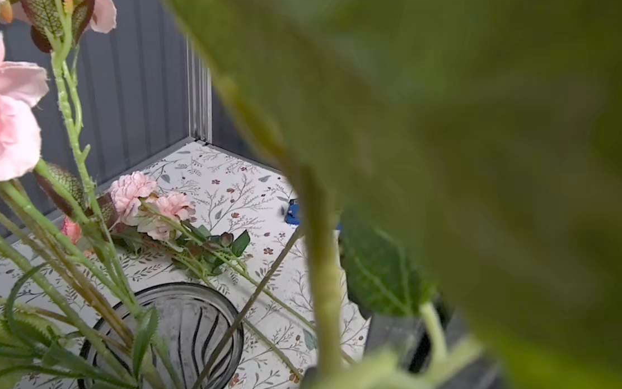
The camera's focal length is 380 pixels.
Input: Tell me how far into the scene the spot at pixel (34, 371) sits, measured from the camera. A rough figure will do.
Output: Depth: 206 mm.
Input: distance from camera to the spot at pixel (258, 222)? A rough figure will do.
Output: Estimated at 694 mm.
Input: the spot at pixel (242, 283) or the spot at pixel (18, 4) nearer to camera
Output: The spot at pixel (18, 4), by the look of it.
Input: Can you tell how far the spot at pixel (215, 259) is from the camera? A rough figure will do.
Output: Approximately 593 mm.
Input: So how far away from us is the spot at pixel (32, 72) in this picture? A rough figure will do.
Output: It's 170 mm away.
